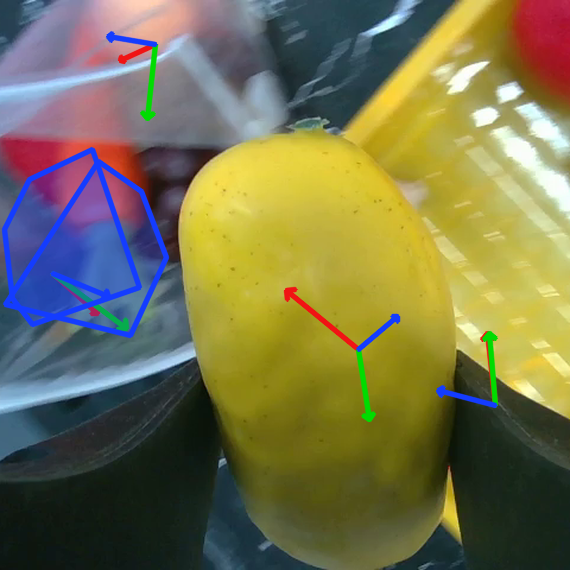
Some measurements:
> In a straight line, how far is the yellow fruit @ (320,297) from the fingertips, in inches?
2.2 in
